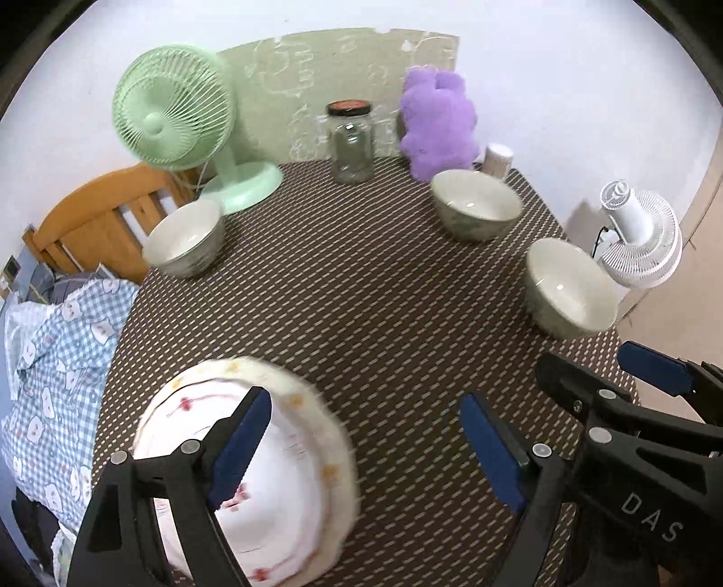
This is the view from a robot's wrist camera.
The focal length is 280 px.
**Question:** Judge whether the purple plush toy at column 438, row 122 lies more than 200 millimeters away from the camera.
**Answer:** Yes.

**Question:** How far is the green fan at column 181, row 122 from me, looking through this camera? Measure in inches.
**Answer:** Approx. 8.9 inches.

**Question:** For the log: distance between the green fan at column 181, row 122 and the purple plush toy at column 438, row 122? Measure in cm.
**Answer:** Approx. 37.4 centimeters.

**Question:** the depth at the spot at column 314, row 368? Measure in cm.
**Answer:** Approx. 25.5 centimeters.

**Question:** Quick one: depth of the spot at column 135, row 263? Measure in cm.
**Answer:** Approx. 64.1 centimeters.

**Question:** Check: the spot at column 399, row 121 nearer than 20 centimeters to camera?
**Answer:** No.

